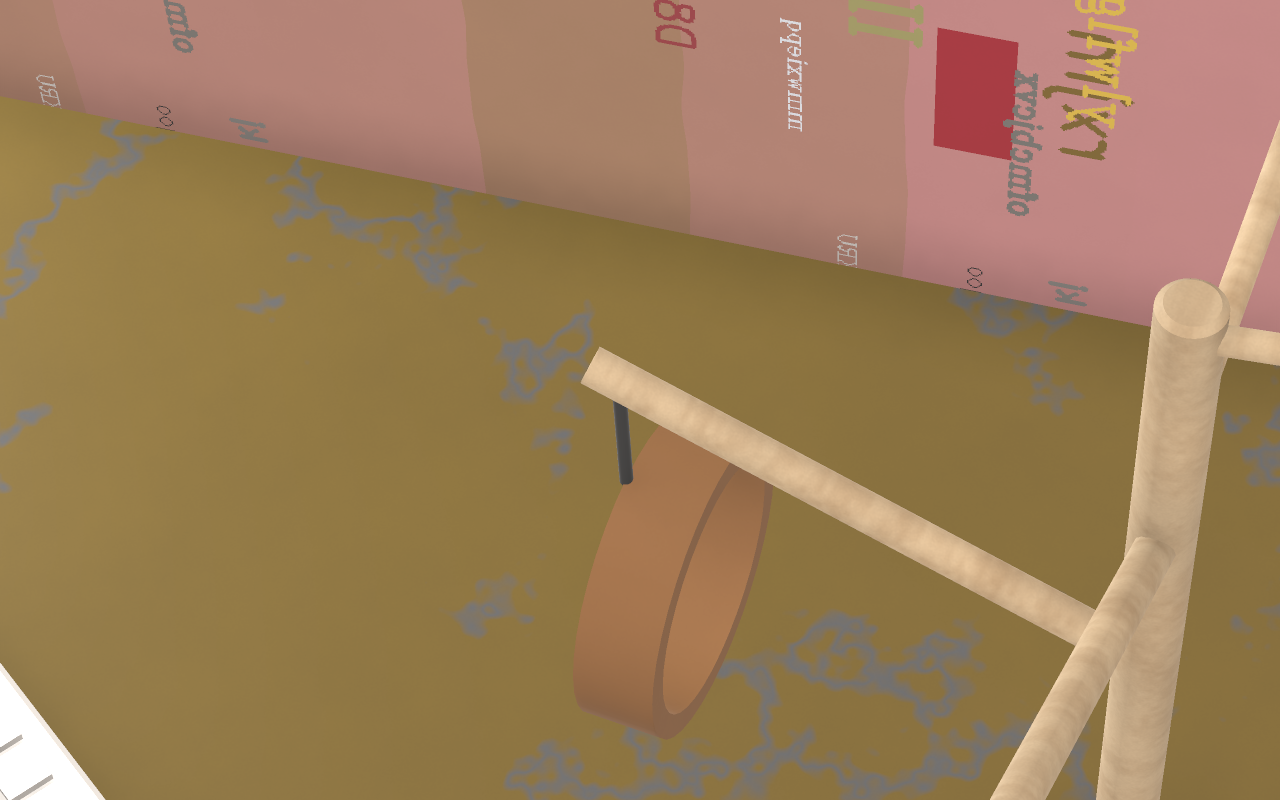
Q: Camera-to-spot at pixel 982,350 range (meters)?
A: About 1.28 m
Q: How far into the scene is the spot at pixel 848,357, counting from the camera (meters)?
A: About 1.28 m
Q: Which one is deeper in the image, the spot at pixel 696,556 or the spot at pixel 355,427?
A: The spot at pixel 355,427
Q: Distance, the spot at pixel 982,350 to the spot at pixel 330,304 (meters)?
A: About 0.23 m
